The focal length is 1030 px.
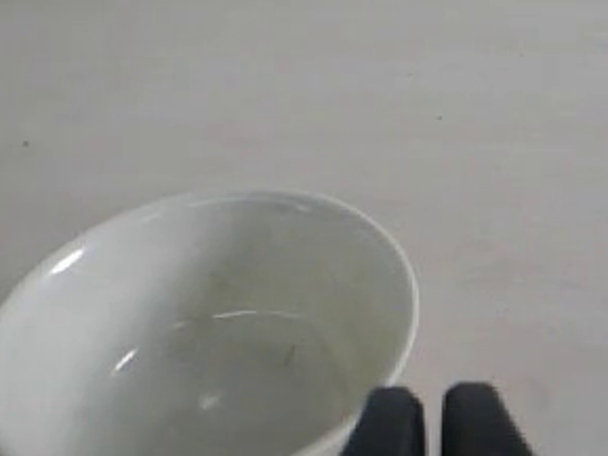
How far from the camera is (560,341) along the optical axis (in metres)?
0.36

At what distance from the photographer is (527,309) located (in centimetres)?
37.8

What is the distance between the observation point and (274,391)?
35.4 cm

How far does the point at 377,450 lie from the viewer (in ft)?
0.32

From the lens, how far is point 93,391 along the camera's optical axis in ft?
1.16

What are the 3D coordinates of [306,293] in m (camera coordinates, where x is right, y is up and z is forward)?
(0.001, -0.022, 0.358)

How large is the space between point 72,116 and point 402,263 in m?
0.27

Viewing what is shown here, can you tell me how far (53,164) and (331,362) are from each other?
0.20m

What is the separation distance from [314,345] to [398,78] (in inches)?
7.95

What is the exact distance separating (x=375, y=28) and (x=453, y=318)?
240mm

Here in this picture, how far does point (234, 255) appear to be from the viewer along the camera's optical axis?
36.1 cm

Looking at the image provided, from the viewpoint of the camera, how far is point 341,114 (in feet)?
1.64

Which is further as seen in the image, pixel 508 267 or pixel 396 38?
pixel 396 38

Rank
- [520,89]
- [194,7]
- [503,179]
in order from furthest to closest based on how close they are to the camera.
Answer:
[194,7]
[520,89]
[503,179]

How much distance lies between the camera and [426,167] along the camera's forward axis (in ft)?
1.50

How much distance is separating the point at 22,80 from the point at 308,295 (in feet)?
0.89

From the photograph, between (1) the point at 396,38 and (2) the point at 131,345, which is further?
(1) the point at 396,38

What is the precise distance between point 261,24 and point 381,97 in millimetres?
112

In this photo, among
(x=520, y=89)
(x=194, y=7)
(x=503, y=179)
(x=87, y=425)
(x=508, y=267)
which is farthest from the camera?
(x=194, y=7)

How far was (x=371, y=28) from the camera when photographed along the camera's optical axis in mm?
571

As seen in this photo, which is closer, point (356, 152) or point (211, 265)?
point (211, 265)

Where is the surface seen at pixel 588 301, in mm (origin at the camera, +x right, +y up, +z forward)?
(105, -28, 377)

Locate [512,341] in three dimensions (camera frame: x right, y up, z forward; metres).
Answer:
(0.074, -0.041, 0.366)
